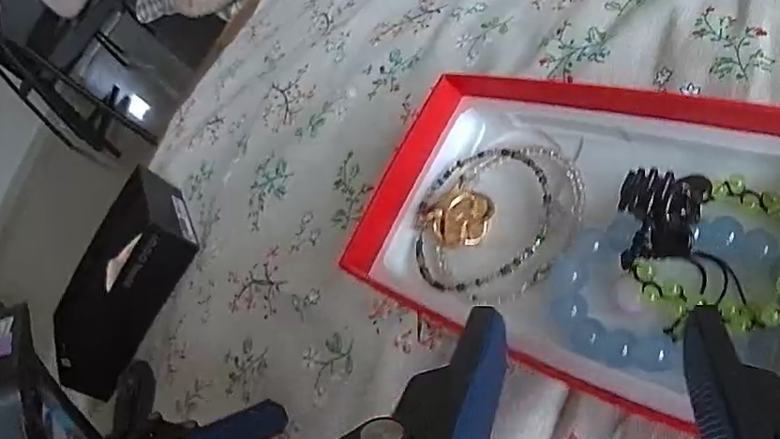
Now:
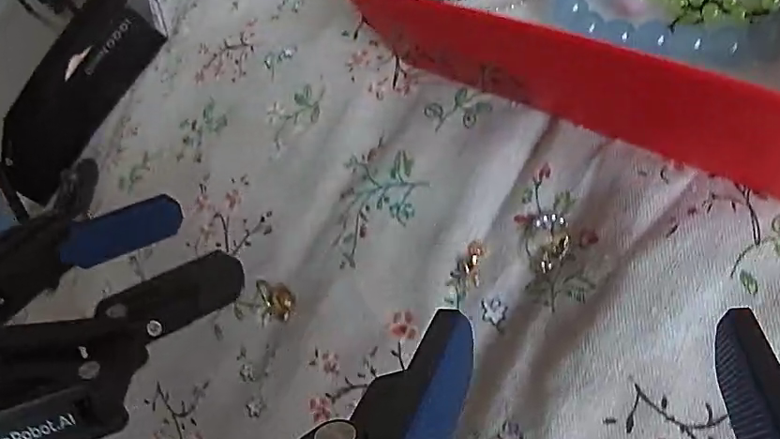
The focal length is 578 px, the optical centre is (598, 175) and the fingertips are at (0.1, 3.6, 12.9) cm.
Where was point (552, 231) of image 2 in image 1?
out of view
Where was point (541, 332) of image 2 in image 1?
out of view
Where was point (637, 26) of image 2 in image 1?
[637, 335]
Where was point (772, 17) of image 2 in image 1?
[772, 331]
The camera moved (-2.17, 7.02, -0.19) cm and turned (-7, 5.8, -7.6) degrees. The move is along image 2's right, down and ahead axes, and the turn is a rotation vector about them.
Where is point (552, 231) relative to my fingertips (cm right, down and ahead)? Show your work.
In image 1: out of view, so can't triangulate
Depth by eye ≈ 19.3 cm
Right of the camera = (x − centre x) × depth ÷ focal length = (552 − 598) × 19.3 ÷ 578 = -1.5 cm
Down from the camera = (y − centre y) × depth ÷ focal length = (231 − 175) × 19.3 ÷ 578 = 1.9 cm
Offset = (right, down, depth) − fingertips = (-1.5, 1.9, 19.3) − (0.1, 3.6, 12.9) = (-1.6, -1.7, 6.4) cm
Between the fingers? no
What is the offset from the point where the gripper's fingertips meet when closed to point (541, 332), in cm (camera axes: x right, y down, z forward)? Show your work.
In image 1: out of view, so can't triangulate
Depth by eye ≈ 17.4 cm
Right of the camera ≈ -1.8 cm
Down from the camera ≈ 4.9 cm
Offset = (right, down, depth) − fingertips = (-1.8, 4.9, 17.4) − (0.1, 3.6, 12.9) = (-1.9, 1.3, 4.5) cm
Between the fingers? no
